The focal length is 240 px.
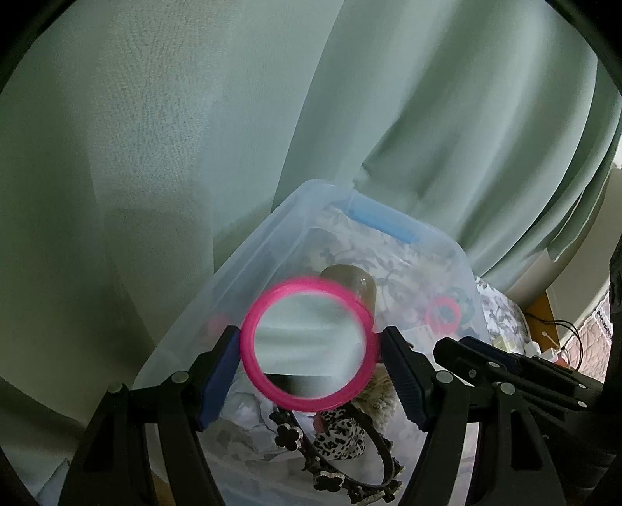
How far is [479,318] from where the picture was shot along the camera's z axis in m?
0.169

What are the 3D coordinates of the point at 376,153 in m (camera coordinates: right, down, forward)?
(0.138, -0.236, 0.440)

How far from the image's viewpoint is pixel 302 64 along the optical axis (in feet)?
0.593

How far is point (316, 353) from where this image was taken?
11.6 centimetres

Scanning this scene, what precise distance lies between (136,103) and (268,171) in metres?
0.201

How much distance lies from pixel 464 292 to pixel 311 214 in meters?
0.189

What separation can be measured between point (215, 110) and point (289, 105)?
0.097m

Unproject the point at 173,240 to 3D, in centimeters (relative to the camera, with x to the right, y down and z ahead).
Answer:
(-12.6, -2.5, 19.6)

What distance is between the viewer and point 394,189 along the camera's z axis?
46.8cm

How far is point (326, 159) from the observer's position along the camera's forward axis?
382 millimetres

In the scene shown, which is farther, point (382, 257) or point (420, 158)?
point (420, 158)

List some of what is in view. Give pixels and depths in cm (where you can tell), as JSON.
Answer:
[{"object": "leopard scrunchie", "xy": [342, 432], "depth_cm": 17.9}, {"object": "black flowered headband", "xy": [386, 457], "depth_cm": 14.9}, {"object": "pink ring", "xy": [248, 346]}]

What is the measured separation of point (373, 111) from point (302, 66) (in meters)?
0.191

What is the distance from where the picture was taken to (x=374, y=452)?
20.4cm

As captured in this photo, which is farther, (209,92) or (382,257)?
(382,257)

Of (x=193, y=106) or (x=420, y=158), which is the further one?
(x=420, y=158)

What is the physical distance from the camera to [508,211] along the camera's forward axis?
0.359m

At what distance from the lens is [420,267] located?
286mm
